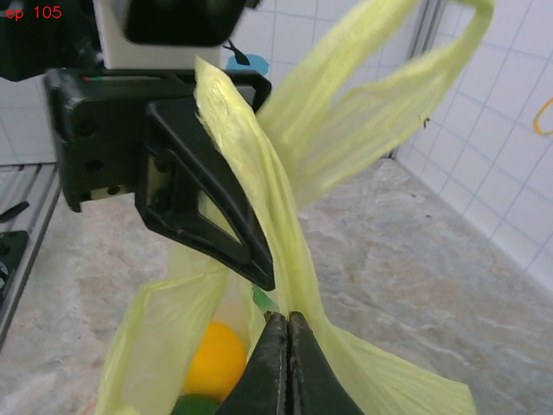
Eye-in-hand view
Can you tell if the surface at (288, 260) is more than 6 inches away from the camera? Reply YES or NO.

NO

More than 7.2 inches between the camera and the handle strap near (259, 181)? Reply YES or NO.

NO

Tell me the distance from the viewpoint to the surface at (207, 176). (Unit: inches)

Approximately 4.7 inches

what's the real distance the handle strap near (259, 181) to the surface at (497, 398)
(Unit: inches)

Approximately 16.5 inches

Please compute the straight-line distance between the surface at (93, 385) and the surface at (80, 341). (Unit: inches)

Approximately 2.2 inches

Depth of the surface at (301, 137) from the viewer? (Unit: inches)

Approximately 4.3 inches

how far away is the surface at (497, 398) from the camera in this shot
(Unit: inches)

Approximately 14.4 inches

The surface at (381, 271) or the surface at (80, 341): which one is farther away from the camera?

The surface at (381, 271)

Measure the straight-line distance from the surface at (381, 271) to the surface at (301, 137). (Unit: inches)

Approximately 17.3 inches

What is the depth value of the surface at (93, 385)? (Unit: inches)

Approximately 13.2 inches

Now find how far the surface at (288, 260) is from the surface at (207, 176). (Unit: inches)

Approximately 1.6 inches

